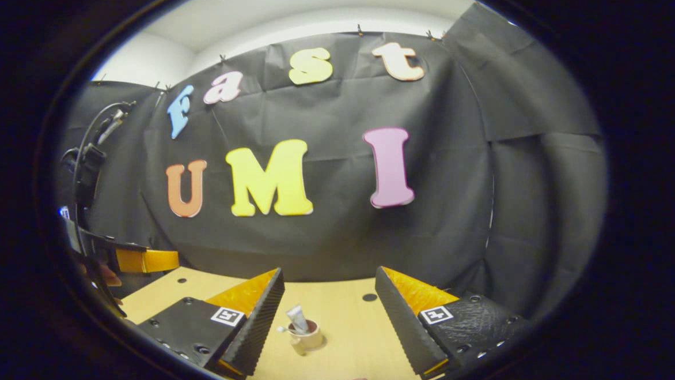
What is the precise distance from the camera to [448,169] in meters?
0.63

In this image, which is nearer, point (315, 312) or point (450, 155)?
point (315, 312)

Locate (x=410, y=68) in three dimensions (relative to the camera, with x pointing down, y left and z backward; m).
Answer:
(-0.643, -0.347, -0.638)

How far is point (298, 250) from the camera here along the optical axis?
668 mm

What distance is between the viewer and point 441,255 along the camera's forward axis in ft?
2.10

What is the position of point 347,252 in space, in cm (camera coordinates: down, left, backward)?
(27.0, -3.8, -67.4)

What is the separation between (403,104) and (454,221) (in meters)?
0.57

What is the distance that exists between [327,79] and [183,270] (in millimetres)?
1232

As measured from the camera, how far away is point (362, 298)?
54.9 cm

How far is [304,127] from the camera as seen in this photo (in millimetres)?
666

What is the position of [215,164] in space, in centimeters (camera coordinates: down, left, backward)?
(-12.6, 52.8, -67.4)

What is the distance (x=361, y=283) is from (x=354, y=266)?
0.298 feet

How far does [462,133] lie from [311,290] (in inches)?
36.96

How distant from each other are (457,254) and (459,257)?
0.03 m

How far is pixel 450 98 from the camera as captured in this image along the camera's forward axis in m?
0.61

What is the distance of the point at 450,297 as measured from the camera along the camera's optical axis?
0.08 meters

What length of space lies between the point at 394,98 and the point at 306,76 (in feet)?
1.31

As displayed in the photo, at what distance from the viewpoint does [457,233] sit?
24.73 inches

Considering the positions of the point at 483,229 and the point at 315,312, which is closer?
the point at 315,312

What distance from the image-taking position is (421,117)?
62.6 centimetres
